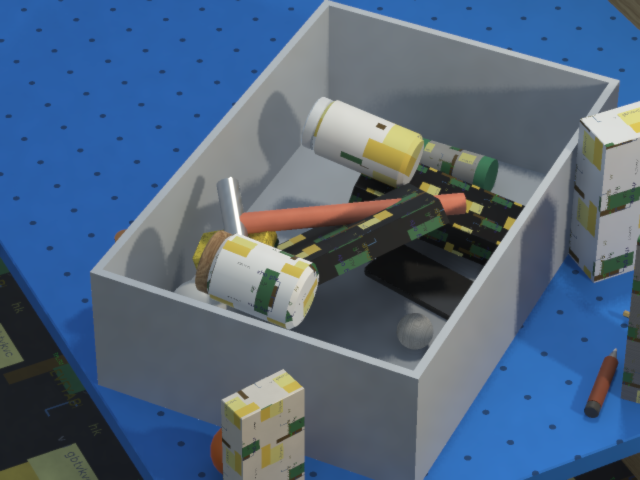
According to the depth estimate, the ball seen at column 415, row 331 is 9.7 feet from the camera.
